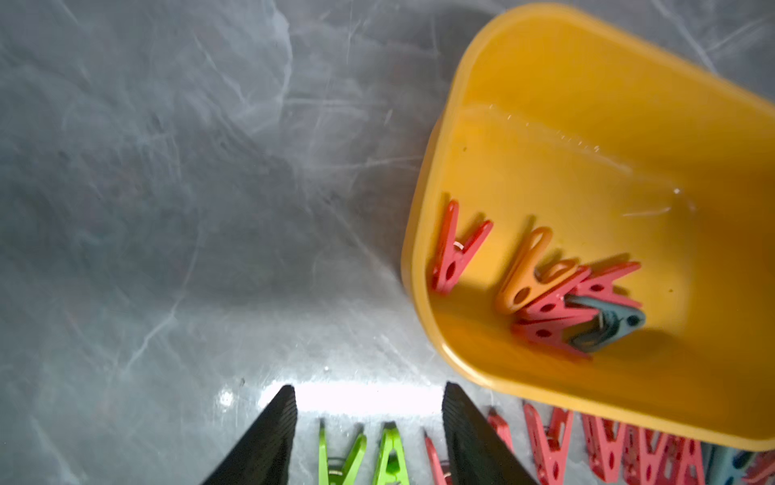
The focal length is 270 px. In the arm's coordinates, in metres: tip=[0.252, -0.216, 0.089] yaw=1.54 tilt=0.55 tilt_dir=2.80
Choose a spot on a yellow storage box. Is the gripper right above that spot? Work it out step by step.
Yellow storage box: at (545, 84)
Going straight down, the gripper lands at: (353, 335)
Offset right in the picture ≈ 0.105 m
Offset up in the picture ≈ 0.136 m
Picture right, in the arm's axes = (cos(yaw), sin(yaw)) = (cos(1.54), sin(1.54)) = (0.031, 1.000)
Picture up, in the arm's axes = (-sin(yaw), cos(yaw)) = (-1.000, 0.031)
Move = offset right × picture right + offset up × picture up = 0.105 × (0.031, 1.000) + 0.136 × (-1.000, 0.031) = (-0.133, 0.109) m
Target = tip + move = (0.252, -0.216) + (-0.133, 0.109) = (0.119, -0.107) m
Length of the move = √((-0.133)² + 0.109²) = 0.172 m
Lined up (within 0.02 m)? 0.172 ≥ 0.02, so no
